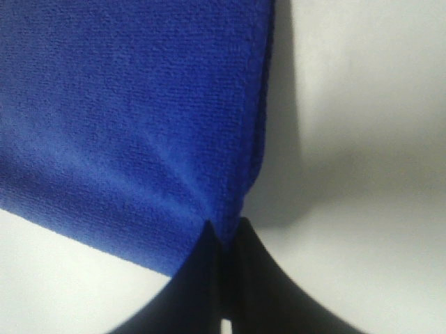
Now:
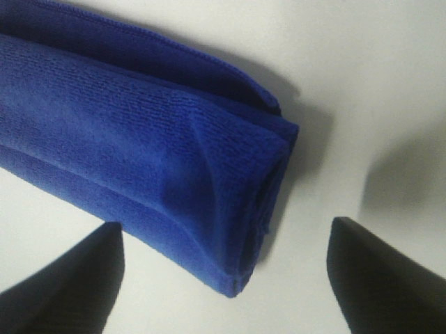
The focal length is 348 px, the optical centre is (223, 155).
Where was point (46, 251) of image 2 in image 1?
[20, 234]
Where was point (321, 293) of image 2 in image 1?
[296, 273]
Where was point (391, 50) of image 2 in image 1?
out of view
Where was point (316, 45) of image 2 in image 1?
out of view
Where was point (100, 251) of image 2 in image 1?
on the gripper
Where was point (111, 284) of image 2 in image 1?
on the gripper
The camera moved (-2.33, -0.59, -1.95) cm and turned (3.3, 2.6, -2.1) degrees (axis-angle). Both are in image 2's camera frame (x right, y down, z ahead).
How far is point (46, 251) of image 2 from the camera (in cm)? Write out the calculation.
In image 1: (20, 234)
Lens distortion: small
With the camera's turn undone = (20, 234) rotated by (-3.3, -2.6, 2.1) degrees = (-8, 250)
Parallax in x = -8 - 46 = -54 px
Pixels from centre = -8 - 223 = -231 px
Depth = (focal length × move right - pixels from centre × move ahead) / parallax = (348 × (-2.33) - (-231) × (-1.95)) / (-54) = (-810.84 - 450.45) / (-54) = -1261.29 / (-54) = 23.4 cm
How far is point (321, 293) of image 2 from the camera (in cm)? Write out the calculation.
In image 1: (296, 273)
Lens distortion: small
With the camera's turn undone = (296, 273) rotated by (-3.3, -2.6, 2.1) degrees = (276, 297)
Parallax in x = 276 - 321 = -45 px
Pixels from centre = 276 - 223 = 53 px
Depth = (focal length × move right - pixels from centre × move ahead) / parallax = (348 × (-2.33) - 53 × (-1.95)) / (-45) = (-810.84 - (-103.35)) / (-45) = -707.49 / (-45) = 15.7 cm
